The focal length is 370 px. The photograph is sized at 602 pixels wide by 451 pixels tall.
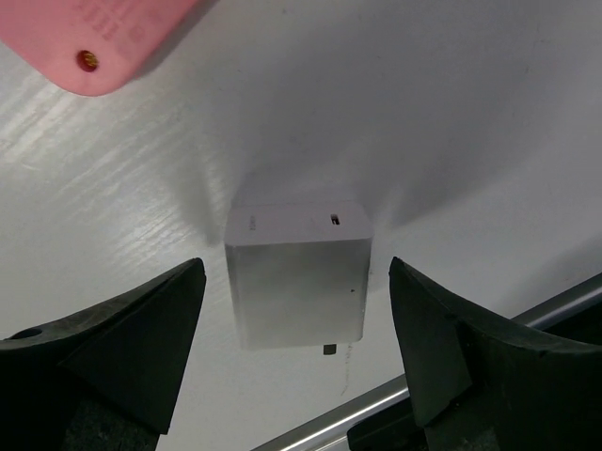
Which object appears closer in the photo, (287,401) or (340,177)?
(340,177)

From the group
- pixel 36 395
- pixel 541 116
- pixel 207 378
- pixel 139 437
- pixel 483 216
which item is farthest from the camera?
pixel 207 378

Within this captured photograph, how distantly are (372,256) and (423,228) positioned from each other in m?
0.026

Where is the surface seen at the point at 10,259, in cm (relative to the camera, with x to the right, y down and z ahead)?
(-12.6, 1.5, 15.4)

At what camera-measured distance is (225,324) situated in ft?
0.610

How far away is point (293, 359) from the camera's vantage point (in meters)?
0.205

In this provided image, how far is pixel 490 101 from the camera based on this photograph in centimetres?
13.9

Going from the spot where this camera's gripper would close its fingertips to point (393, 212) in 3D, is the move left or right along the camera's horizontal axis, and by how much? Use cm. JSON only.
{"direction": "right", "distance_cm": 4.2}

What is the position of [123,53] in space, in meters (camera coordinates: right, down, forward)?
(-0.053, -0.049, 0.104)

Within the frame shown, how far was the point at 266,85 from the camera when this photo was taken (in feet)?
0.421

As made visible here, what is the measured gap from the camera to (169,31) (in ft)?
0.342

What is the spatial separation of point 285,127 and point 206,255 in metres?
0.067

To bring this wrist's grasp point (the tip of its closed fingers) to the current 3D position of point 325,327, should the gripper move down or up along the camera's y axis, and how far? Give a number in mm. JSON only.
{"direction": "down", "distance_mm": 24}

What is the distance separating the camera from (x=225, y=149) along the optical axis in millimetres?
139

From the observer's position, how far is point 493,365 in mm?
64

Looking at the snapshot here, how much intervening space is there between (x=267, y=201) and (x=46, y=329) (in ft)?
0.291

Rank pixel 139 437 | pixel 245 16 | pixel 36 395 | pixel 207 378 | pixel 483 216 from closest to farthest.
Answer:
1. pixel 36 395
2. pixel 139 437
3. pixel 245 16
4. pixel 483 216
5. pixel 207 378

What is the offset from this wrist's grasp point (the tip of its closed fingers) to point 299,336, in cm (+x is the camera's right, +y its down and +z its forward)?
(0.2, 2.8, 0.1)

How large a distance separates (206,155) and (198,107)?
18mm

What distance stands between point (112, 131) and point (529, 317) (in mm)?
223

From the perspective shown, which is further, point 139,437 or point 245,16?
point 245,16

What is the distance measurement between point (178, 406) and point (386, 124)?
0.645 ft

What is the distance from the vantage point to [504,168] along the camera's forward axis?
155 millimetres

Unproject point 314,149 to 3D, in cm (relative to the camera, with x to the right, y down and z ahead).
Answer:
(0.2, -2.8, 14.2)

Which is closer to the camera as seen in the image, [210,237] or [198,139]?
[198,139]

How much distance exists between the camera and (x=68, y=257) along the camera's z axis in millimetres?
157

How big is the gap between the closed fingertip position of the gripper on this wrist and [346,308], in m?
0.026
